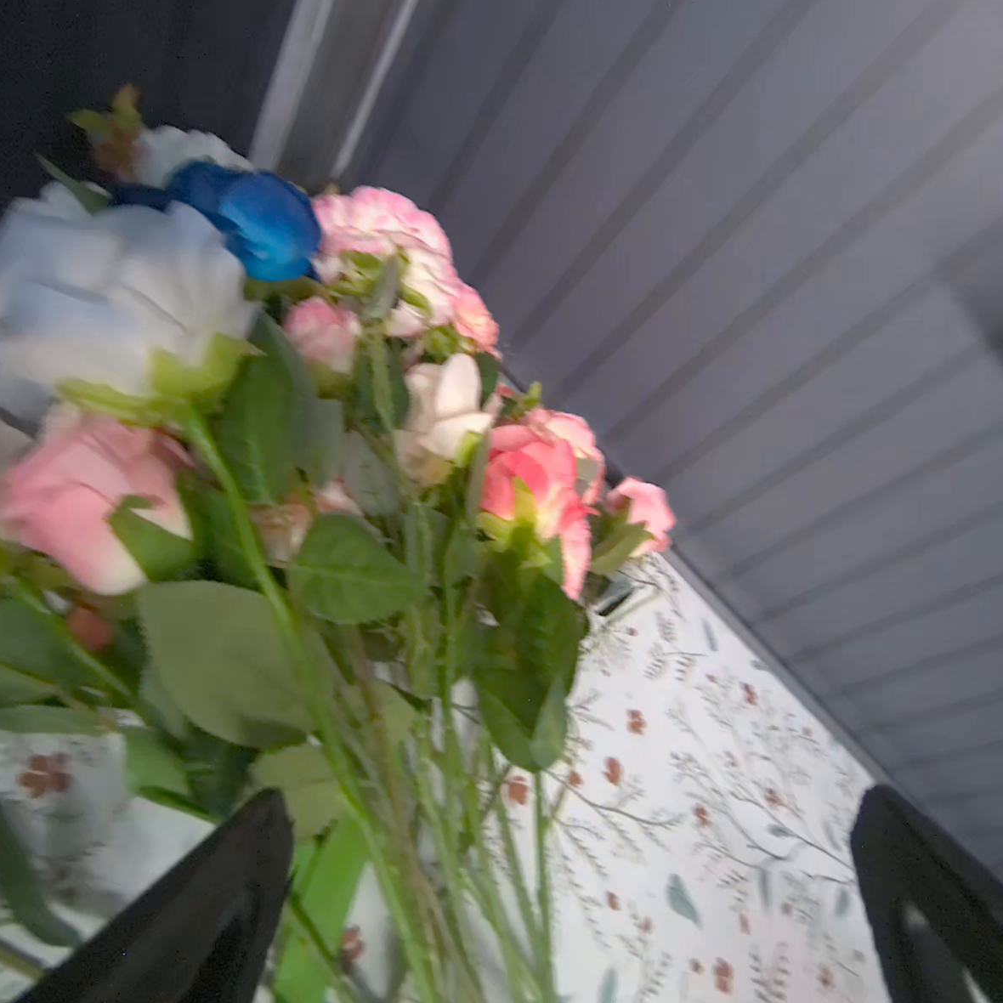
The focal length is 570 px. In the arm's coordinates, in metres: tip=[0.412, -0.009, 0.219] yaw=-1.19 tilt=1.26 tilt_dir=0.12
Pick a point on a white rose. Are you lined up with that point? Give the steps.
White rose: pixel (113, 286)
Spot straight below the gripper: (224, 935)
Error right in the picture ~ -0.111 m
Error up in the picture ~ 0.131 m
Picture right, in the arm's axes = (cos(yaw), sin(yaw)) = (cos(-1.19), sin(-1.19)) = (0.372, -0.928)
Picture up, in the arm's axes = (-sin(yaw), cos(yaw)) = (0.928, 0.372)
Move = error right * picture right + error up * picture up = -0.111 * (0.372, -0.928) + 0.131 * (0.928, 0.372) = (0.080, 0.152) m
Target = tip + move = (0.412, -0.009) + (0.080, 0.152) = (0.492, 0.143) m
Distance to move = sqrt(0.080**2 + 0.152**2) = 0.172 m
Lined up (within 0.02 m)? 0.172 >= 0.02, so no
